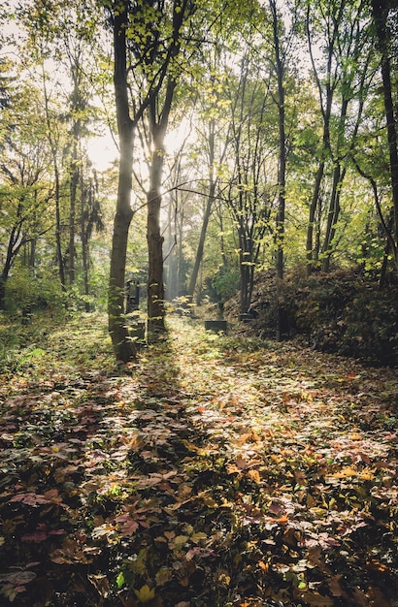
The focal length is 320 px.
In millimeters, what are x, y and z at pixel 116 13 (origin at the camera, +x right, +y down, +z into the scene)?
(-1535, -5378, 5980)

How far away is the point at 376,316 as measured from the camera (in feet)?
28.7

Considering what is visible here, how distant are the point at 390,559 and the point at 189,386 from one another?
11.6 ft

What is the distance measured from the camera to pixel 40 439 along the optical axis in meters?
3.15

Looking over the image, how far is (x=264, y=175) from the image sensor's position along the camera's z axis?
19.6 meters

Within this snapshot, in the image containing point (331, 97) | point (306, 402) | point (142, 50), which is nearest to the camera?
point (306, 402)

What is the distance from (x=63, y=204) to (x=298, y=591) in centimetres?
2071

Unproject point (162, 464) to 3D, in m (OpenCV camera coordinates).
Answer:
(-0.35, 1.56, 3.11)

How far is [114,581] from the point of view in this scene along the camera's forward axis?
6.42ft

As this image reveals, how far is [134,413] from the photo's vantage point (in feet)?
12.8

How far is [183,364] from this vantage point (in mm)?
6988

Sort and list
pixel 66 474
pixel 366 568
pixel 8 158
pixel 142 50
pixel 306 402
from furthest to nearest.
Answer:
pixel 8 158 → pixel 142 50 → pixel 306 402 → pixel 66 474 → pixel 366 568

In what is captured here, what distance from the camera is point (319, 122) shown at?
16125 millimetres

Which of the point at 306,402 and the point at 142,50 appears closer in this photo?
the point at 306,402

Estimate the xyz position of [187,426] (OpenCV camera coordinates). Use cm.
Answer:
(-13, 145, 382)

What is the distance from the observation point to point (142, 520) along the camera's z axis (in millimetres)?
2359

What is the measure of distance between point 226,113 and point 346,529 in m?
18.2

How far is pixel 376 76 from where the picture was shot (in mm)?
11477

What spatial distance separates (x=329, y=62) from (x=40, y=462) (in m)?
14.8

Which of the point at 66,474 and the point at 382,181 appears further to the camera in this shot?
the point at 382,181

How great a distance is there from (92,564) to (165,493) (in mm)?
781

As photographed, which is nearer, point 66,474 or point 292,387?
point 66,474

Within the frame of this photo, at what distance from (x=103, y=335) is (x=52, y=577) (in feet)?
24.5
